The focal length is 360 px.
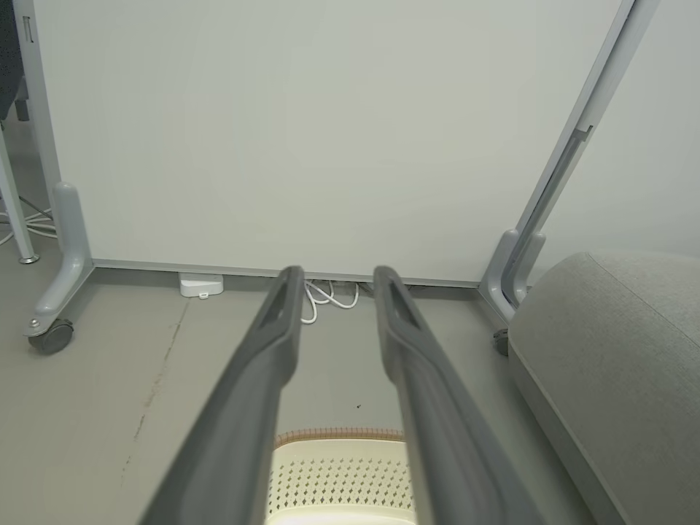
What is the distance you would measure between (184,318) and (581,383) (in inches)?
28.63

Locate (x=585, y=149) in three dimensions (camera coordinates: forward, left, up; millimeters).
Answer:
(762, -518, 247)

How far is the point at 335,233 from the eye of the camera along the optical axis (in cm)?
78.4

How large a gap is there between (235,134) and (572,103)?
66.5cm

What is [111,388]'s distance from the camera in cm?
58.7

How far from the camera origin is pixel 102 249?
0.72m

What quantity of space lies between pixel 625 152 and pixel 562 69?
270 mm

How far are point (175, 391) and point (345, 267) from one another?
1.401ft

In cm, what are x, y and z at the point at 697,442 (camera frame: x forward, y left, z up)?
(37.1, -37.7, -19.7)

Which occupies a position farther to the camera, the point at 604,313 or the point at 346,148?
the point at 346,148

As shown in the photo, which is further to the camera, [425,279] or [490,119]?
[425,279]

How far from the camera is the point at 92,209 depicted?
66.9 cm

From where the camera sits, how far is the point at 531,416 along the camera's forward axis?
2.297 feet

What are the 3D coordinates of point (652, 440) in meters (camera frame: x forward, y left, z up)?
(0.417, -0.363, -0.214)

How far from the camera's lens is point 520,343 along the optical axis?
66.5cm

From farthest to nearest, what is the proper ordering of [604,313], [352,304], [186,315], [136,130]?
[352,304] → [186,315] → [136,130] → [604,313]

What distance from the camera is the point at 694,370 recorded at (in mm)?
396

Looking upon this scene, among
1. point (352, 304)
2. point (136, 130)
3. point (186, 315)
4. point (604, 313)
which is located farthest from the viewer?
point (352, 304)

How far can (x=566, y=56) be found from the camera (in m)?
0.64

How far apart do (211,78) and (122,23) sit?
0.478ft

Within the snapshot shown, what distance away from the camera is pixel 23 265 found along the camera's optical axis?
0.78 meters

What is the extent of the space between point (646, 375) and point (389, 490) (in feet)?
1.19

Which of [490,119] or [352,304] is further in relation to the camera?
[352,304]
